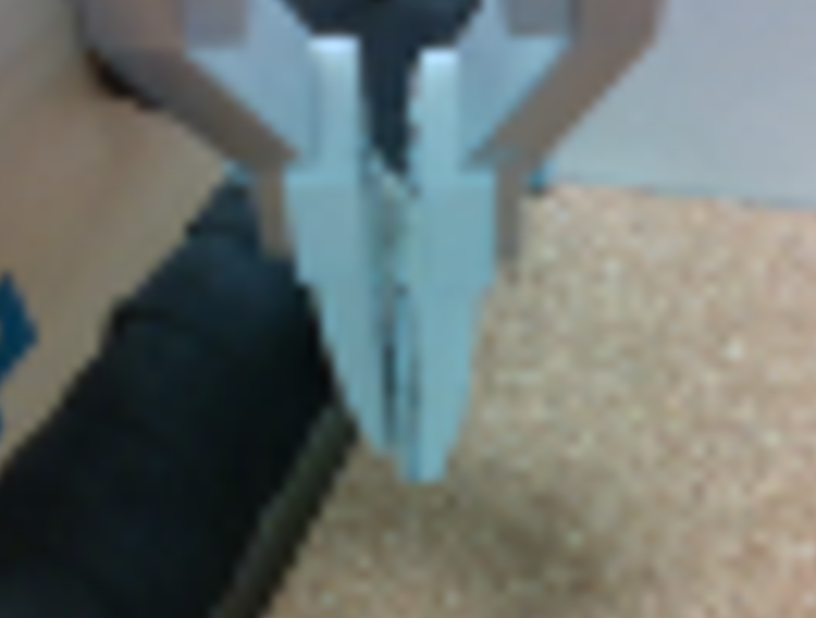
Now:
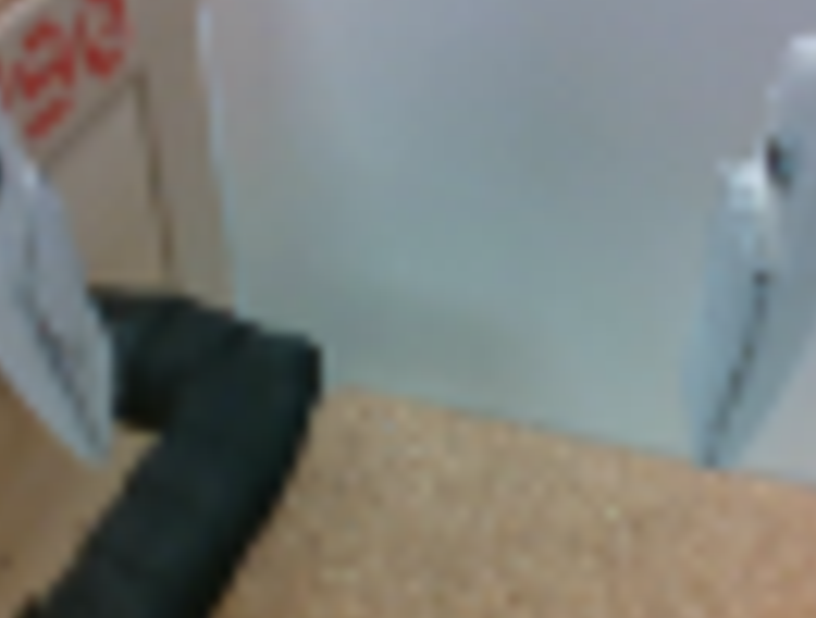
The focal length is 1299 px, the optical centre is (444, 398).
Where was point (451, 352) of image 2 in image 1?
[637, 116]
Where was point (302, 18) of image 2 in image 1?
out of view
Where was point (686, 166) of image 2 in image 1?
out of view
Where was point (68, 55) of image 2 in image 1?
out of view
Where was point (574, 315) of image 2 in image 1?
[793, 48]
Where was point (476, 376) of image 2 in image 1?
[668, 146]
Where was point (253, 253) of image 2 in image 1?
hidden
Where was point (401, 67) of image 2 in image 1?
out of view
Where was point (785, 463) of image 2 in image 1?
out of view
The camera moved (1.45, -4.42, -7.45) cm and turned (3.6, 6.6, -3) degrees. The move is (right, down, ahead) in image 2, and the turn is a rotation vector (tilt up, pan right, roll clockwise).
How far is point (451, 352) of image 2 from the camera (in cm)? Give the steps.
In image 1: (637, 116)
Lens distortion: small
Corrected for the turn = (637, 116) rotated by (-3.6, -6.6, 3) degrees = (497, 209)
Shift in y = 209 - 352 = -143 px
Pixels from centre = 209 - 398 = -189 px
Depth = (focal length · move down - pixels from centre · move ahead) / shift = (1299 · (-4.42) - (-189) · (-7.45)) / (-143) = (-5741.58 - 1408.05) / (-143) = -7149.63 / (-143) = 50.0 cm
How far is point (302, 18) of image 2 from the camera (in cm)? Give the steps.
In image 1: out of view, so can't triangulate
Depth by eye ≈ 44.1 cm
